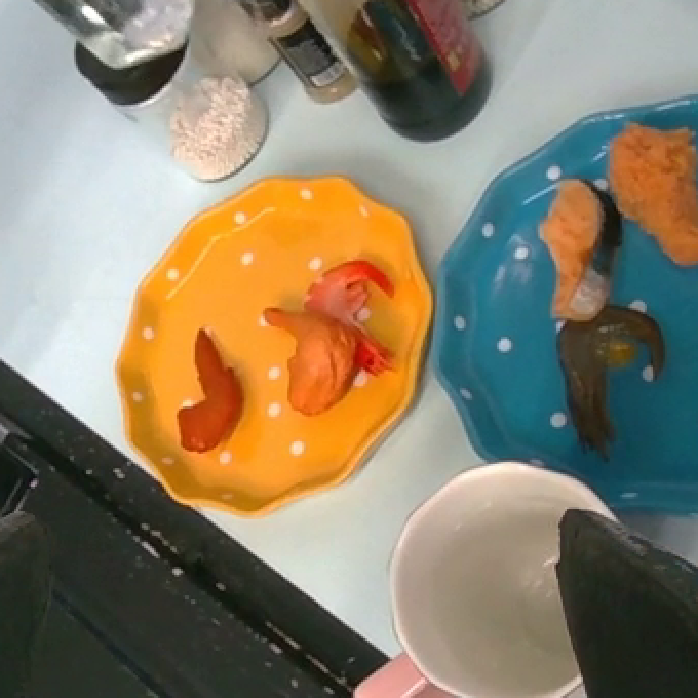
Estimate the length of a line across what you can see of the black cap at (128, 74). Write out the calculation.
Real size ~ 5.2 cm
Edges: (83, 74), (175, 74)
Size in the image = 175 - 83 = 92 px
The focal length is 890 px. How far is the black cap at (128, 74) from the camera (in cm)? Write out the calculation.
Distance = focal length * real size / size in the image = 890 * 5.2 / 92 = 50.3 cm
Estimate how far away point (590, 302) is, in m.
0.40
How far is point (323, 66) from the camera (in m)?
0.51
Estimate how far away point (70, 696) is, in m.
0.50
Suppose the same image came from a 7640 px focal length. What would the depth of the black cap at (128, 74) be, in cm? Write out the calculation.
Distance = focal length * real size / size in the image = 7640 * 5.2 / 92 = 431.8 cm
